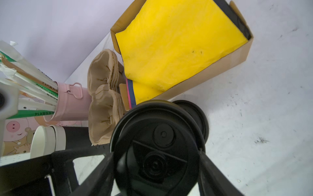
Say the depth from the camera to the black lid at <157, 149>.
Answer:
8.8 cm.
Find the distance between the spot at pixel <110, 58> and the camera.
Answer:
25.6 cm.
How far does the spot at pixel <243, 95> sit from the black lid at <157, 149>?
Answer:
15.3 cm.
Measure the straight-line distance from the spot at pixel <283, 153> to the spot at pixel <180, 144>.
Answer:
14.7 cm.
